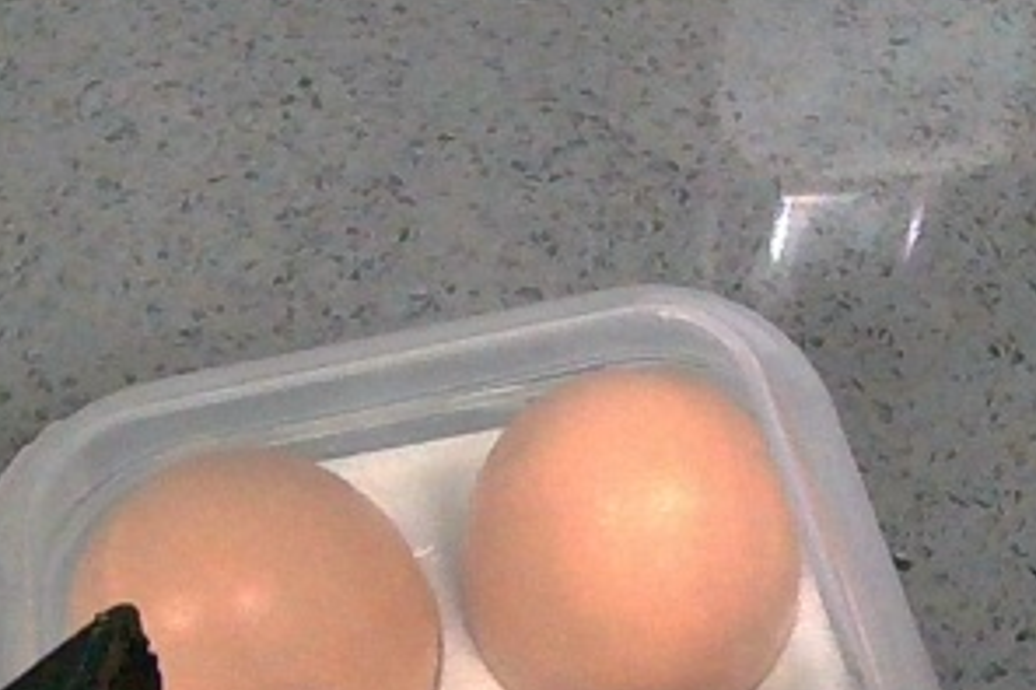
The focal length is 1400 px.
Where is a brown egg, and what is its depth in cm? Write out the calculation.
Pixel: (631, 548)
Endpoints: (462, 575), (796, 533)
Size in pixels = √((796 − 462)² + (575 − 533)²) = 337 px
Physical size ≈ 3.9 cm
Distance = focal length × physical size / size in pixels = 1400 × 3.9 / 337 = 16.2 cm
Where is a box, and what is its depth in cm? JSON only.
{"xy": [390, 355], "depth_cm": 15.4}
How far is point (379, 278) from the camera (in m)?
0.241
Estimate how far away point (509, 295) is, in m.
0.240
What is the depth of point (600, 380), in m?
0.158
